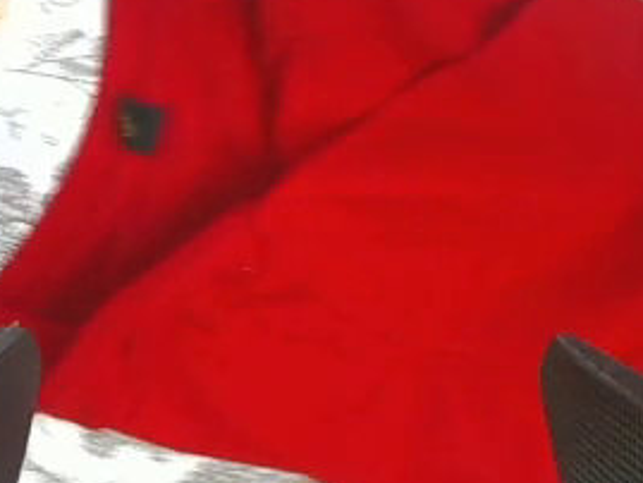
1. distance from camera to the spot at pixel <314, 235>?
Approximately 12.8 inches.
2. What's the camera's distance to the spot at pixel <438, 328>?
Approximately 14.1 inches.
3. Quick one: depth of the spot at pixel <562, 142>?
Approximately 13.9 inches.
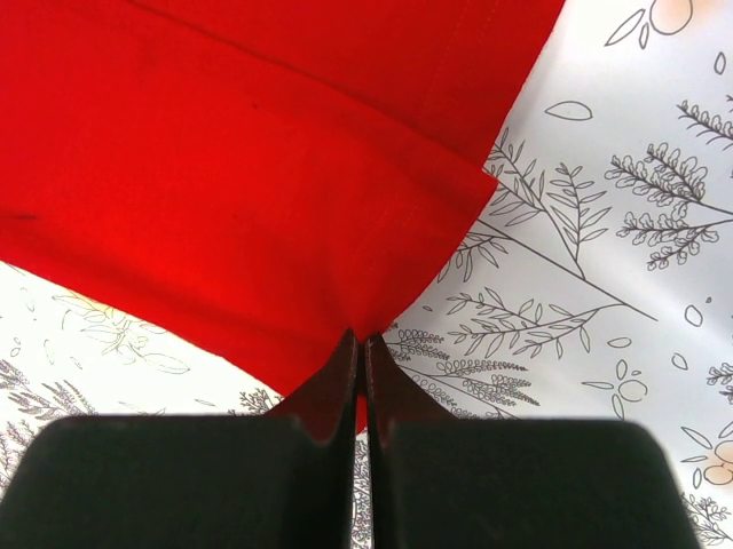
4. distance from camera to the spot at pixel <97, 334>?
Approximately 7.2 inches.
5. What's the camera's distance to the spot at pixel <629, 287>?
Approximately 5.1 inches.
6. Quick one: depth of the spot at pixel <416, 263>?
Approximately 5.5 inches.
